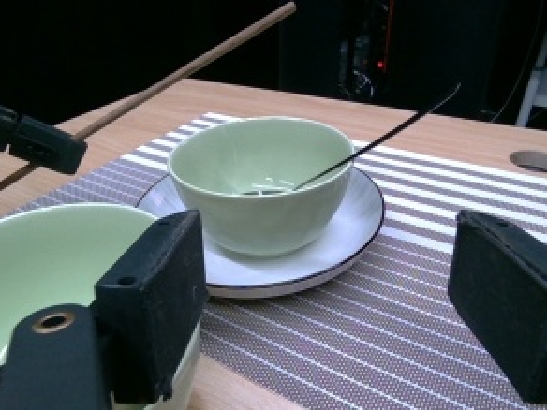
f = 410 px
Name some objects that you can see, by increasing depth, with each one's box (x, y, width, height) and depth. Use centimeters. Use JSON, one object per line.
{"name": "white plate", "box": [137, 168, 247, 132], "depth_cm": 30.2}
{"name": "light green bowl", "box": [169, 118, 185, 138], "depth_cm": 32.3}

